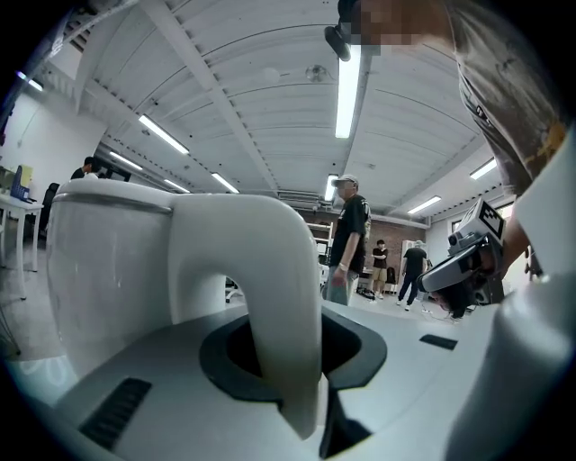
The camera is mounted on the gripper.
**Find the distance between the spot at 304,122 and the camera. (in cm) Say it as you would aloud.**
one hundred eighty-five centimetres

**camera to the spot at 198,176 distance pls
(in cm) Say it as you would aloud.**
four hundred twenty-five centimetres

**Which one is closer up, the spot at 283,158 or the spot at 224,134?**
the spot at 224,134

**Between the spot at 326,234 and the spot at 258,175, what's closest to the camera?**
the spot at 258,175

**What's the distance to the spot at 381,129 from the camera position? (in cm) Say it as you would aloud.**
one hundred fifty-six centimetres

**what's the real distance the spot at 304,122 to the spot at 283,158
(in cm) Say it as you would aloud.**
one hundred twenty-one centimetres

**What's the length of the vector from the spot at 198,176 to the spot at 381,129? (in cm) Say it as you would aloud.**
five hundred forty-five centimetres

**Measure the spot at 224,134 to the spot at 258,175, straight line. (in cm) Say it as you would aloud.**
one hundred sixty-one centimetres

